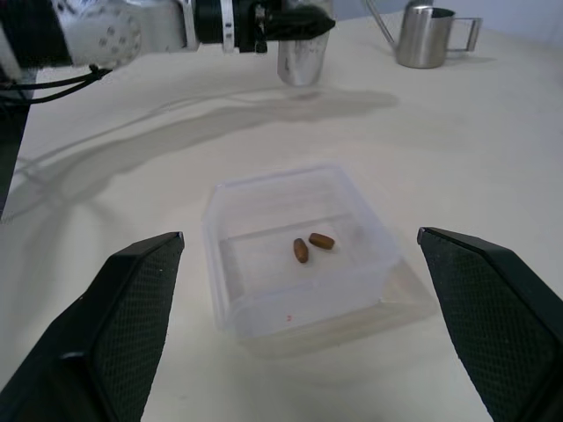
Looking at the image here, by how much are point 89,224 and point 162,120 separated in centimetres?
18.6

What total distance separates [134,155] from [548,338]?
39.2 centimetres

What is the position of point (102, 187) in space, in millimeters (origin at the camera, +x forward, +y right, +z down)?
(341, -173, -22)

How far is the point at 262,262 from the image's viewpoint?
26.1cm

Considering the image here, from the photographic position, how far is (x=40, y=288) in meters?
0.26

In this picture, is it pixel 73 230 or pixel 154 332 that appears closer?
pixel 154 332

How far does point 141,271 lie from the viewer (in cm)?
7.3

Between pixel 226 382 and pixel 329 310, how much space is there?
0.07 metres

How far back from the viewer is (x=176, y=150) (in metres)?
0.39

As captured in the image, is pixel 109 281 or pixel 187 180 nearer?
pixel 109 281

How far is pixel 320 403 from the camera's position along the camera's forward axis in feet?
0.61

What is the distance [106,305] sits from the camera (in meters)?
0.06

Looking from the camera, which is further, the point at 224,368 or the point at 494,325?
the point at 224,368

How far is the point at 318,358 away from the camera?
0.20 metres

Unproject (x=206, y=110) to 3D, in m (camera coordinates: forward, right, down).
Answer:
(0.454, -0.093, -0.130)

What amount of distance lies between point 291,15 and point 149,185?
0.727 feet

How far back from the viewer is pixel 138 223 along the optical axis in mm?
300

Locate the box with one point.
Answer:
(264, 189)
